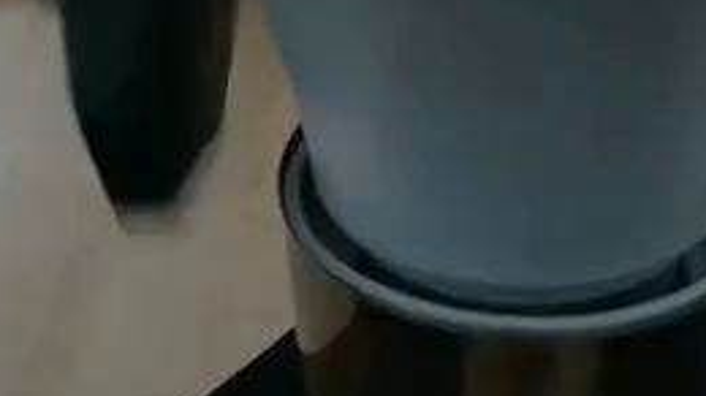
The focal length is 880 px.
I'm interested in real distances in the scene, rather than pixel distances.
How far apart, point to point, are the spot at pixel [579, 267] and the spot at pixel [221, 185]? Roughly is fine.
257 mm.
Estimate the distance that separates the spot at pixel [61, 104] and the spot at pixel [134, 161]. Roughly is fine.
314 mm.
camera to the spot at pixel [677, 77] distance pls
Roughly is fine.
51 mm.
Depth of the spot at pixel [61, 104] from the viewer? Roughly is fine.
362 mm.
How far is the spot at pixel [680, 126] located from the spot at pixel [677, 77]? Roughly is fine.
4 mm.
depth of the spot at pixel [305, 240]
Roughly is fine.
67 mm.
